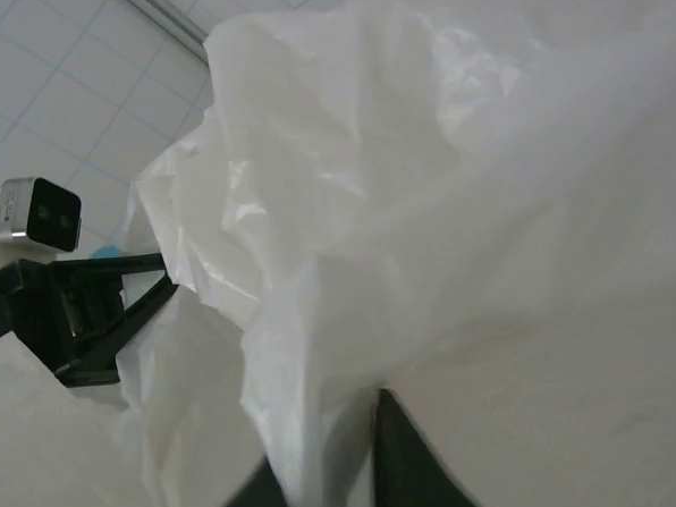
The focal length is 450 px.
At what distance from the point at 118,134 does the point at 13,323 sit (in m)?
0.477

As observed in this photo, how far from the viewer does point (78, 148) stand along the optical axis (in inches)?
23.91

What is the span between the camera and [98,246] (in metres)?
0.626

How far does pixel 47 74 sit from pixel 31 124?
0.071m

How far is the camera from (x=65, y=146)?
59.7 centimetres

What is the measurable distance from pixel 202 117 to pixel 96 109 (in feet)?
0.496

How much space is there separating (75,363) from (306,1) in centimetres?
48.5

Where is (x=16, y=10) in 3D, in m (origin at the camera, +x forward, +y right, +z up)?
(0.561, -0.410, 0.309)

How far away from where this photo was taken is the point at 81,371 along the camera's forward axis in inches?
9.77

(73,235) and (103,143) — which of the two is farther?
(103,143)

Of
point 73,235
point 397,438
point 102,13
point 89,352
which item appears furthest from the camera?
point 102,13

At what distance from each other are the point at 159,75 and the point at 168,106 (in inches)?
1.80

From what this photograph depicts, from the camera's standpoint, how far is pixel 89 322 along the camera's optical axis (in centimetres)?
25.6

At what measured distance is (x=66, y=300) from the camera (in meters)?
0.252

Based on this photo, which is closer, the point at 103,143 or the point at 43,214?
the point at 43,214

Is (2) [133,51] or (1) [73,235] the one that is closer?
(1) [73,235]

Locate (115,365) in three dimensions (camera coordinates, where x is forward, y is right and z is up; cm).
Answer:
(25.7, -13.0, -6.5)

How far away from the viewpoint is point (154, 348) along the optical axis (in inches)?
9.75

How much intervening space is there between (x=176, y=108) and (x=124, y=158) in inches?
4.43

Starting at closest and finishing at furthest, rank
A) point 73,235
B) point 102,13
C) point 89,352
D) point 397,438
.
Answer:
1. point 397,438
2. point 89,352
3. point 73,235
4. point 102,13

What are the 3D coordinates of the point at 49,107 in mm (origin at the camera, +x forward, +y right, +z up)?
(585, -384, 195)

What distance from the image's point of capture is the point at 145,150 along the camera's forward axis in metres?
0.658

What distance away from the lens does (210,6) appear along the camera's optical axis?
62.2 cm
